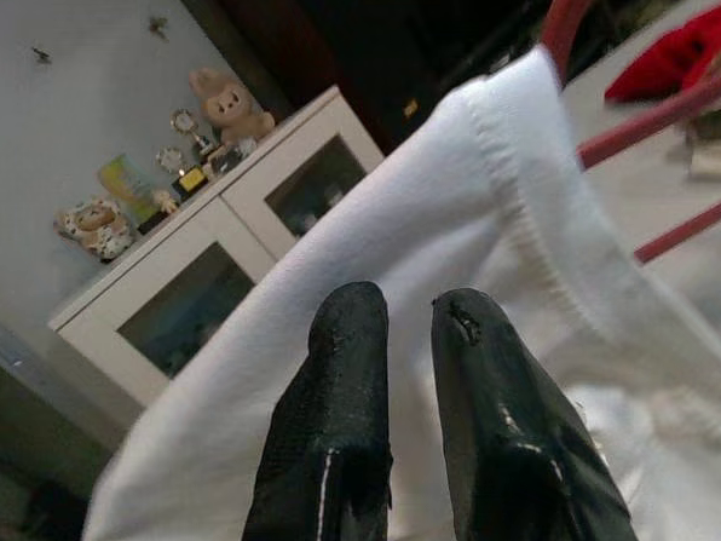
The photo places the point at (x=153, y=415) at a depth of 112 mm.
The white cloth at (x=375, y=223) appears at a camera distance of 103 mm.
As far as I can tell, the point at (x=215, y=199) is 993 mm from the camera.
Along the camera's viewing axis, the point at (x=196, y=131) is 1312 mm out.
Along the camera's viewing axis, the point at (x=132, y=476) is 115 mm out.
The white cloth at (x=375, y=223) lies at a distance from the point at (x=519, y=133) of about 35 mm.
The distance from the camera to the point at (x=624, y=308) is 120 mm.
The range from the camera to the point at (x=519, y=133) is 101 mm.
